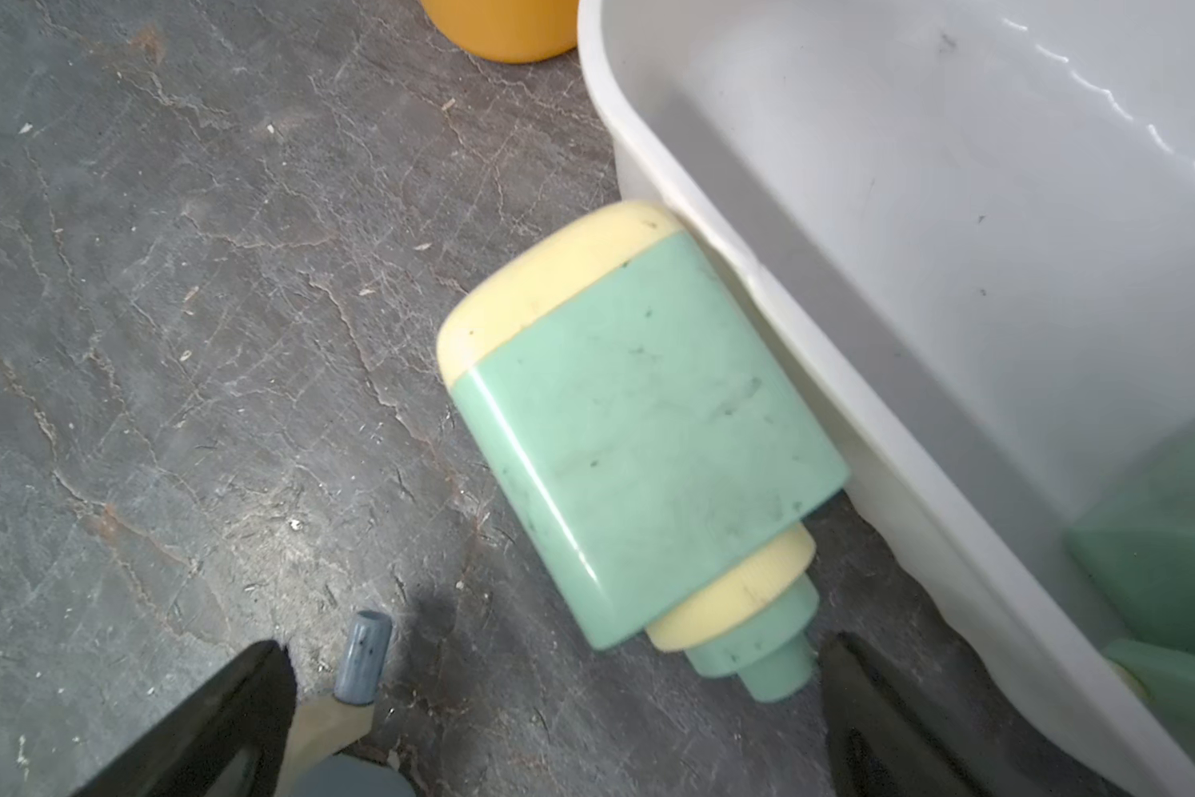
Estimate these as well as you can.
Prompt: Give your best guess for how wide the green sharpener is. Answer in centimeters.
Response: about 5.1 cm

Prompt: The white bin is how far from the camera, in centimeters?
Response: about 17.2 cm

